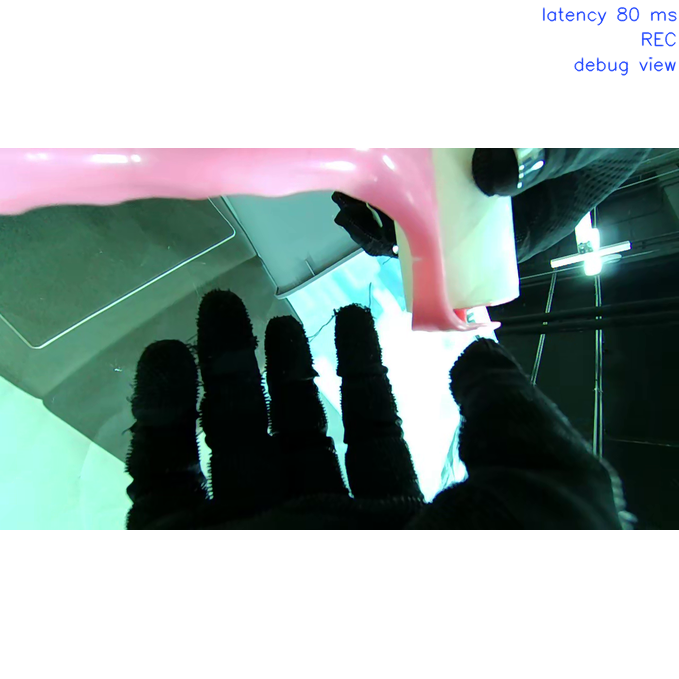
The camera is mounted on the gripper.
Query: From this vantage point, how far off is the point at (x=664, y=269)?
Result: Approx. 279.4 cm
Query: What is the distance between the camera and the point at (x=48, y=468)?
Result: Approx. 33.4 cm
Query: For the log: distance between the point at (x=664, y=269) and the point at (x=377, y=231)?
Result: Approx. 425.6 cm
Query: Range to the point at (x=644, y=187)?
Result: Approx. 325.9 cm
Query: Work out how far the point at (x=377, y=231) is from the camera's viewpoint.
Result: Approx. 15.9 cm
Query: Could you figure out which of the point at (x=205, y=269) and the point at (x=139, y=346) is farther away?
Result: The point at (x=205, y=269)
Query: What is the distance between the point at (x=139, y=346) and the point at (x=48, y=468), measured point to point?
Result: Approx. 17.2 cm
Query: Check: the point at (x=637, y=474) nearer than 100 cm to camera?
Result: No
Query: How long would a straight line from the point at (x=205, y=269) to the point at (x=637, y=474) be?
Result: Approx. 308.5 cm
